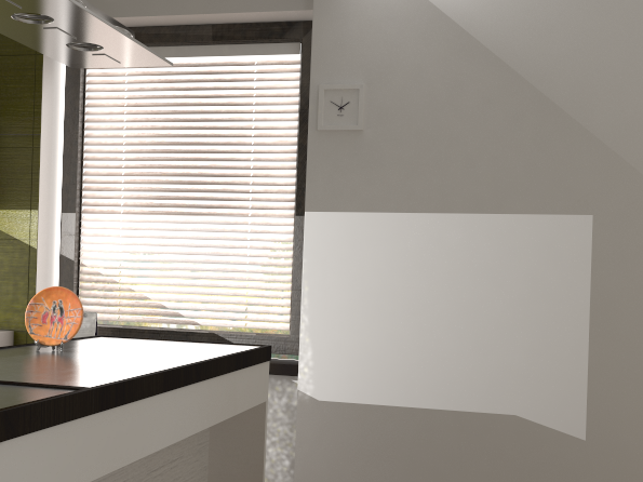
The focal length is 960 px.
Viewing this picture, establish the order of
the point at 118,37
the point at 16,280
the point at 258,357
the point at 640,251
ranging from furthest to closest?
1. the point at 16,280
2. the point at 640,251
3. the point at 258,357
4. the point at 118,37

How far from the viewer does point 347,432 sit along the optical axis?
3.81 meters

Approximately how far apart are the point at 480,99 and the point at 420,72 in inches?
10.0

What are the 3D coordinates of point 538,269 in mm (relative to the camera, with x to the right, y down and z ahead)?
(816, 111, 3696)

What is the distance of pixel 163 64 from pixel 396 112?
1.26 m

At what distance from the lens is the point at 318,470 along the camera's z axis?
3.83 metres

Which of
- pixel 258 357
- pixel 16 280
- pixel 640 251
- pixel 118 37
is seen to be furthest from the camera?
pixel 16 280

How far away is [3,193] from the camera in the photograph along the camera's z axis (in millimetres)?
4279

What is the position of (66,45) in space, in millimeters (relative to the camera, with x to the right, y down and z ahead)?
(-700, -535, 2624)

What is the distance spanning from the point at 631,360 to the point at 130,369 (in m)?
2.04

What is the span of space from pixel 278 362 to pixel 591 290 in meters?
1.27

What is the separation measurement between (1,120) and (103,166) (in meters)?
0.50

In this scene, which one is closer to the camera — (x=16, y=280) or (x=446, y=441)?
(x=446, y=441)

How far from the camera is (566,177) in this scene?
3693 mm

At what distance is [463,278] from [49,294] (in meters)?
1.65

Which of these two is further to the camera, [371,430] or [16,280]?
[16,280]

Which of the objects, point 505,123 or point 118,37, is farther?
point 505,123

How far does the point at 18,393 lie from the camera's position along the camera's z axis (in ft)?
5.96

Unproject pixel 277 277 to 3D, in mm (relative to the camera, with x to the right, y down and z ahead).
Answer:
(-196, 160, 4219)

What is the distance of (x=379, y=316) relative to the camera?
150 inches

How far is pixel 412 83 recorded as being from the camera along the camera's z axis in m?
3.83

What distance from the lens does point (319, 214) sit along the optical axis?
387 cm

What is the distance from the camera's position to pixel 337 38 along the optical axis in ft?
12.8
